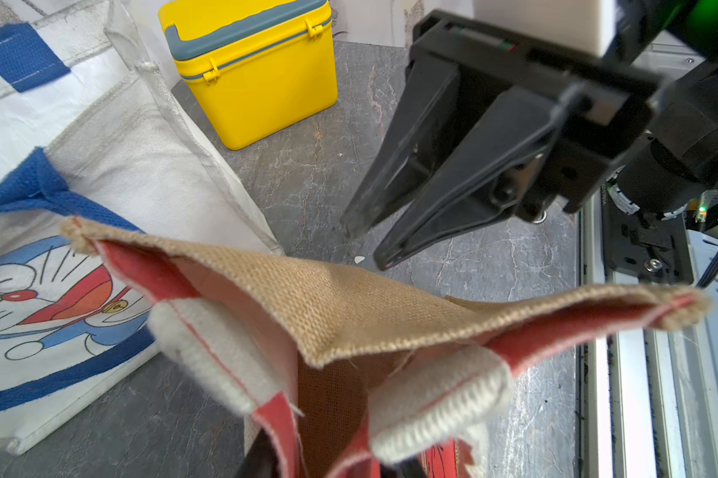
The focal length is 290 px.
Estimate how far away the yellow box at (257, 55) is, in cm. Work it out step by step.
Actual span ≈ 19.0 cm
Opposite edges: (186, 82), (331, 28)
Span in pixels = √((331 − 186)² + (82 − 28)²) = 155 px
Depth = focal length × actual span / span in pixels = 290 × 19.0 / 155 = 35.5 cm
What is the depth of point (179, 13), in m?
0.35
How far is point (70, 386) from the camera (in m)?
0.28
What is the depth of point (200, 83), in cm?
34.2
